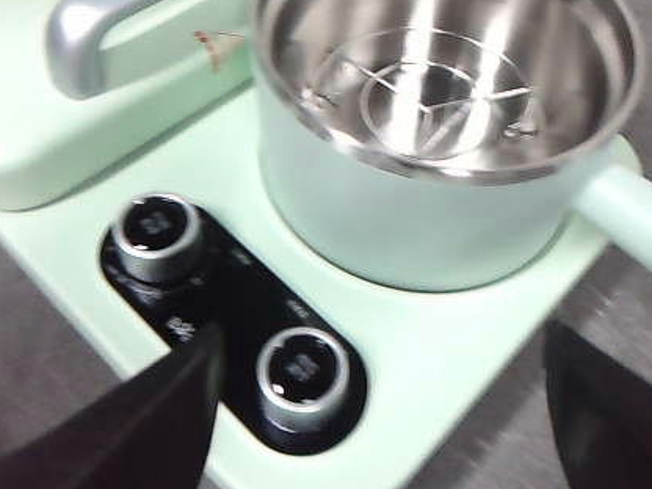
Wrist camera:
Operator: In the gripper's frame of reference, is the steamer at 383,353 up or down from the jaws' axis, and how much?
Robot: 0.097 meters down
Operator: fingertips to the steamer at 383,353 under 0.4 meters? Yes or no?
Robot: yes
